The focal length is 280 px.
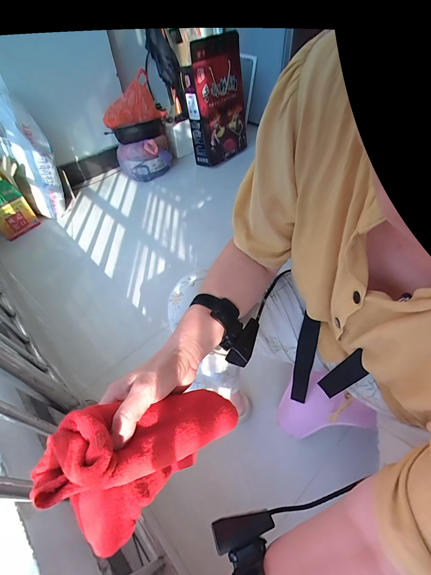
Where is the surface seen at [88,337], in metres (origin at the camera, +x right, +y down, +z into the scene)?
(-0.901, 0.352, 1.985)

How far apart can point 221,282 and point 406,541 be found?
30.0 cm

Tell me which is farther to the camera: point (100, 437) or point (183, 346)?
point (183, 346)

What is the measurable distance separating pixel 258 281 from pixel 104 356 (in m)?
1.96

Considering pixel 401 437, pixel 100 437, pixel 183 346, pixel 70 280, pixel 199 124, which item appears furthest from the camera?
pixel 70 280

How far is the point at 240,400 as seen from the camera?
718mm

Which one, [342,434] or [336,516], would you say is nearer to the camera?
[336,516]

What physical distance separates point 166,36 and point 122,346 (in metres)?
2.00

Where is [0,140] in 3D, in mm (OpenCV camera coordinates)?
(-971, -662, 1264)

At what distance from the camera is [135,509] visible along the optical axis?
268 mm

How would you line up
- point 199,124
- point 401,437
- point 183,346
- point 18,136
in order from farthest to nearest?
point 199,124, point 18,136, point 401,437, point 183,346

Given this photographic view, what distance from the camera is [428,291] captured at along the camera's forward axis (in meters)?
0.22

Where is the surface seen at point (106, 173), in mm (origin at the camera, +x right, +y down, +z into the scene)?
(-648, -676, 1663)

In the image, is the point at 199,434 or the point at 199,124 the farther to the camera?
the point at 199,124

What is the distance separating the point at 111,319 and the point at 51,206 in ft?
3.21

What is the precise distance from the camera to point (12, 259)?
1.39 meters

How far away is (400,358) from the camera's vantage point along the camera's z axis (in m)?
0.25

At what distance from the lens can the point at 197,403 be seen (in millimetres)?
313

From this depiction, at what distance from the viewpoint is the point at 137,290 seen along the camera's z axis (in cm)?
107.9

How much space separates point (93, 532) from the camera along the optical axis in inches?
9.94

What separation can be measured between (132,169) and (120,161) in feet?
0.24

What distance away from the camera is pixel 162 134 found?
5.126 ft

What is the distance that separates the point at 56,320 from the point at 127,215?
883 mm
